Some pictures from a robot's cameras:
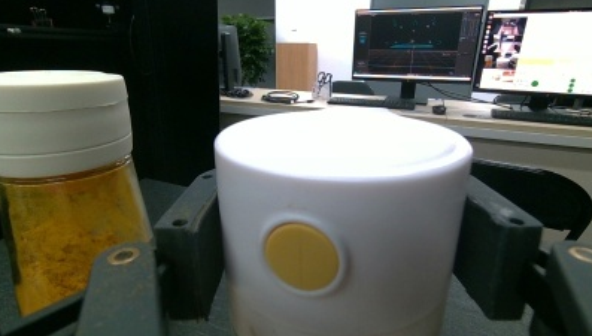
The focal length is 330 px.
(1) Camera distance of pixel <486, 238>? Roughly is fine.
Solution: ~7 cm
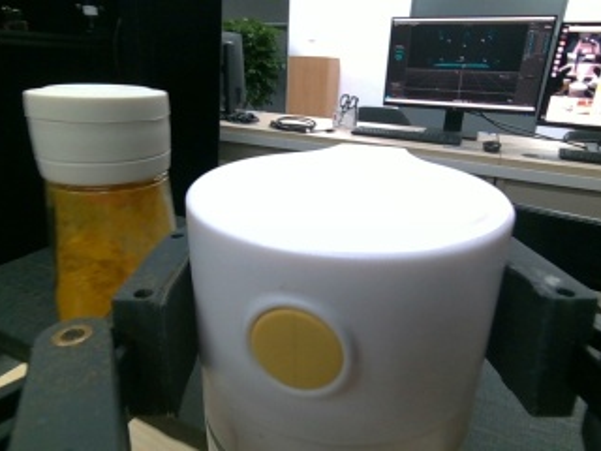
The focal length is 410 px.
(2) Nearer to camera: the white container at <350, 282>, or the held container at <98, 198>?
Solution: the white container
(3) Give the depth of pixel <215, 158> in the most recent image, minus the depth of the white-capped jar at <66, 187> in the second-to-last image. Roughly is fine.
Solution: 137 cm
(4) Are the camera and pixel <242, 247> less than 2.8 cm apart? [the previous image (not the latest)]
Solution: no
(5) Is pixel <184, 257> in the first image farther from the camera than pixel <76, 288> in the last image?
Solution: no
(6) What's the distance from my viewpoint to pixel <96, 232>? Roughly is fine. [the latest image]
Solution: ~16 cm
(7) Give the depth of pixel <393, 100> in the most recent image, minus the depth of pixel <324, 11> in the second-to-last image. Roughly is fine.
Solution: -181 cm
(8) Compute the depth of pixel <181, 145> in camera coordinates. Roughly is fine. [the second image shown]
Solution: ~150 cm
